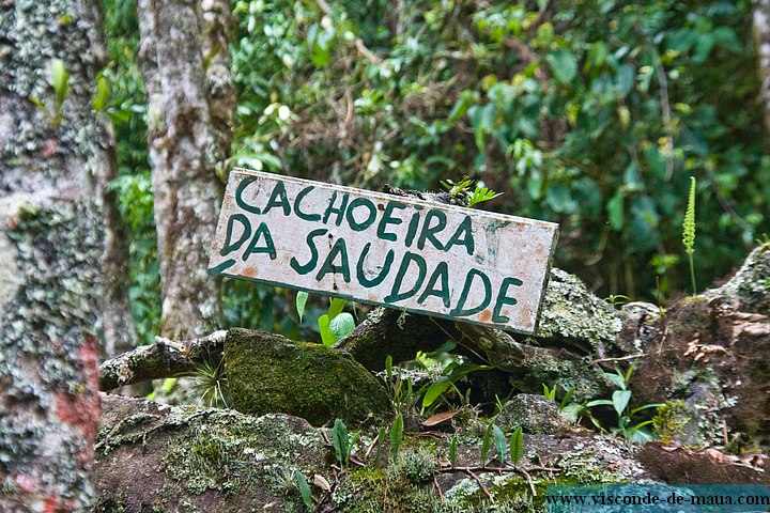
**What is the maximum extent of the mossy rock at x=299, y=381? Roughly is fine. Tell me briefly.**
Around 1 ft long.

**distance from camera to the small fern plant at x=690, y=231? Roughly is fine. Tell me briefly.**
About 7 ft from the camera.

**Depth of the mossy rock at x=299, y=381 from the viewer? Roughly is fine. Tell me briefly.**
Somewhere near 7 ft.

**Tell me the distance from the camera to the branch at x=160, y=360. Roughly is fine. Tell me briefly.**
Approximately 7 ft.

